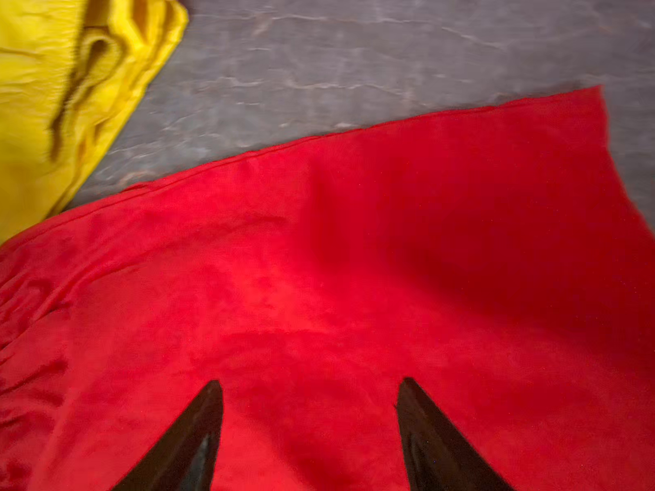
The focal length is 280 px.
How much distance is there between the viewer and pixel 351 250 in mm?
217

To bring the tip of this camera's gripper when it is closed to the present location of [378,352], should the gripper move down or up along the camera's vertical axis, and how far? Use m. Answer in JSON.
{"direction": "down", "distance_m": 0.022}

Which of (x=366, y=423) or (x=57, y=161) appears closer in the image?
(x=366, y=423)

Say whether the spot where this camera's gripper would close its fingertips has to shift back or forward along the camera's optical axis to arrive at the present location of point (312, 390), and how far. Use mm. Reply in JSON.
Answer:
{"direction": "forward", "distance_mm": 99}

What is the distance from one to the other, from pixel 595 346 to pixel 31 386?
412mm

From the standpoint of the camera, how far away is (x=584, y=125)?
0.740 ft

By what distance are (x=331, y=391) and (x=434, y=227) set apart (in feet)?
0.445

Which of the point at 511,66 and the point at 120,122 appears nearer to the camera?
the point at 511,66

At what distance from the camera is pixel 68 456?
0.624 feet

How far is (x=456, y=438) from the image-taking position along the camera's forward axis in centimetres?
7.1

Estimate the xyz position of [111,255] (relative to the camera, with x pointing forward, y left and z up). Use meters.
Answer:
(0.229, 0.191, -0.009)

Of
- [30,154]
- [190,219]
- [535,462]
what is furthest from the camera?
[30,154]

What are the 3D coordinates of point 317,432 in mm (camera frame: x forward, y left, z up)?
(187, 7, -117)

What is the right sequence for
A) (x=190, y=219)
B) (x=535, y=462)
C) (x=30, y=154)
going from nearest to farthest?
(x=535, y=462), (x=190, y=219), (x=30, y=154)

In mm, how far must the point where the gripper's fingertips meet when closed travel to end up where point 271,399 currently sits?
115

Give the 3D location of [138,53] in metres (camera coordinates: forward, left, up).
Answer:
(0.273, 0.200, 0.191)

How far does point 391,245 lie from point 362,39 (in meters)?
0.191

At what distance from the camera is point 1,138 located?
0.249 metres

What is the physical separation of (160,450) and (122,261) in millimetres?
218

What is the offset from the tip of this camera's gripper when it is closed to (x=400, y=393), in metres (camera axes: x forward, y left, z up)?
(0.001, -0.033, 0.002)

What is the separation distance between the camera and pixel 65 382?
202 mm

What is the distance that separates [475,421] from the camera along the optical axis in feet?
0.613

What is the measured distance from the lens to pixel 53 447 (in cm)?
19.2

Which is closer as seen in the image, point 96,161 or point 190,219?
point 190,219

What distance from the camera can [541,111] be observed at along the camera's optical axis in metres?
0.230

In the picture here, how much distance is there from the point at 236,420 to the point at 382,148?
8.79 inches

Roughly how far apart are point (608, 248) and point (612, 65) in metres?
0.143
